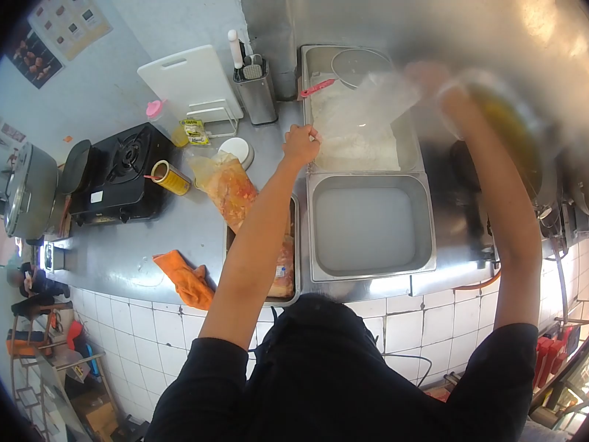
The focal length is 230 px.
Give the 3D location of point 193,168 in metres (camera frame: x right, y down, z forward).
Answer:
(-0.265, -0.135, 0.537)

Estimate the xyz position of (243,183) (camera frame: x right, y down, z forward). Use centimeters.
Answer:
(-13.3, -9.7, 56.8)

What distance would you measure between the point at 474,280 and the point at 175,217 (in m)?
1.103

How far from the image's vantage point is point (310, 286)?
3.666 ft

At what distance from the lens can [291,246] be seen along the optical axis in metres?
0.618

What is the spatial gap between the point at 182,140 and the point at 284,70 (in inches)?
17.13

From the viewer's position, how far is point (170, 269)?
634mm

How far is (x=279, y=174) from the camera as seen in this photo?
16.00 inches

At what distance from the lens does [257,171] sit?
0.738 meters

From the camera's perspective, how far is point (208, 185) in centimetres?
55.4

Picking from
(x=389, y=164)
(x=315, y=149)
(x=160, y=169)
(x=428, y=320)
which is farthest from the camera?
(x=428, y=320)

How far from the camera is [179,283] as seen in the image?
0.609 meters

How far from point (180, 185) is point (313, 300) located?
1.748 ft

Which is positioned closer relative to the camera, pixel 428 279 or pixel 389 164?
pixel 428 279

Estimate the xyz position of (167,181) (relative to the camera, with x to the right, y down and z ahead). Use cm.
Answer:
(-38.0, -11.6, 59.0)

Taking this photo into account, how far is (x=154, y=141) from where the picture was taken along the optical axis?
0.663m

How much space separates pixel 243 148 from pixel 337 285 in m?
0.746

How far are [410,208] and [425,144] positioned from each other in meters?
0.275

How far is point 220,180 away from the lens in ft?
1.821

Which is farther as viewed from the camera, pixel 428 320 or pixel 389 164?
pixel 428 320

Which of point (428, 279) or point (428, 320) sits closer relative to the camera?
point (428, 279)

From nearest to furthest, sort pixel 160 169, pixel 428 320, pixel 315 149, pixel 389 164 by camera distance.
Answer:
pixel 315 149
pixel 160 169
pixel 389 164
pixel 428 320

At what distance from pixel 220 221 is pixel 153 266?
12.14 inches
